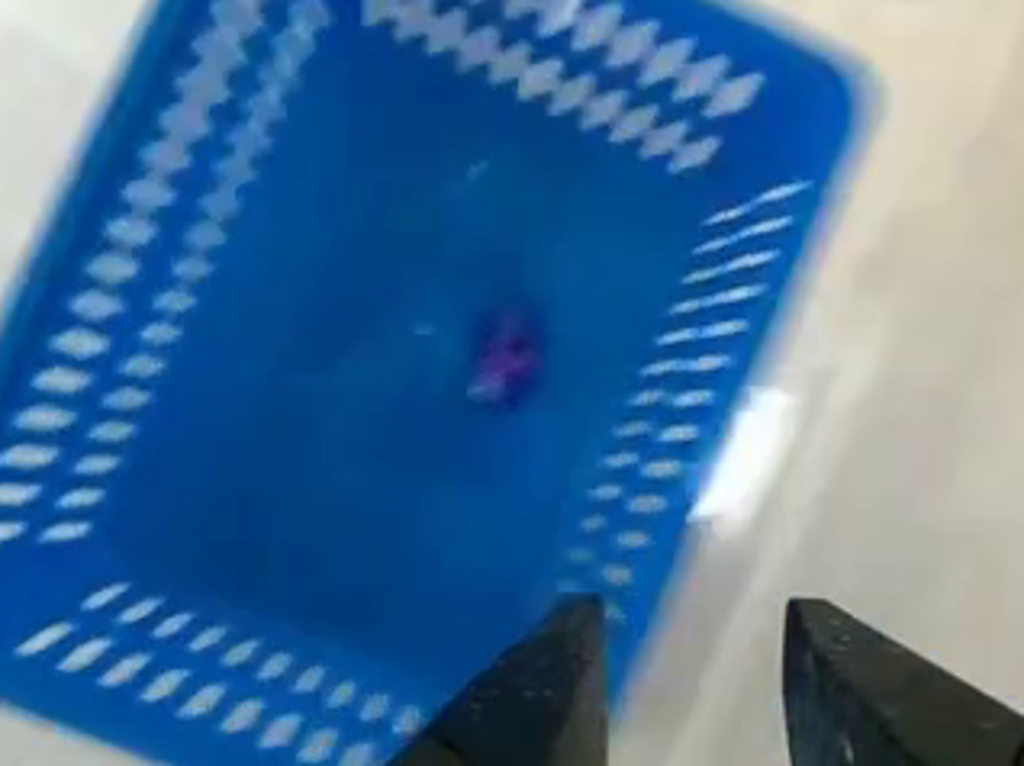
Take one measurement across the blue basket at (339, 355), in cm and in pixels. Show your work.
True size ≈ 11.2 cm
Edge pixels: (60, 208), (696, 497)
Size in the image = sqrt((696 - 60)^2 + (497 - 208)^2) = 699 px
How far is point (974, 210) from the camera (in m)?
0.245
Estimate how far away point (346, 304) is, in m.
0.221
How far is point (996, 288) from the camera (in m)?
0.245
